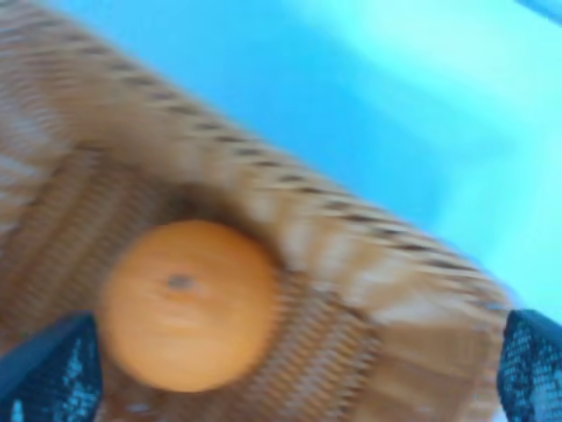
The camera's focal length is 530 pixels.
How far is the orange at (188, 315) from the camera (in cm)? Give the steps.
Real size ≈ 8.5 cm
Opposite edges: (183, 392), (195, 220)
Apparent size = √((195 − 183)² + (392 − 220)²) = 172 px
Distance from the camera = focal length × real size ÷ apparent size = 530 × 8.5 ÷ 172 = 26.2 cm
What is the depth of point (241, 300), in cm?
25.9
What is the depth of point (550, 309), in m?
0.316
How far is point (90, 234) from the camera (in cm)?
32.2
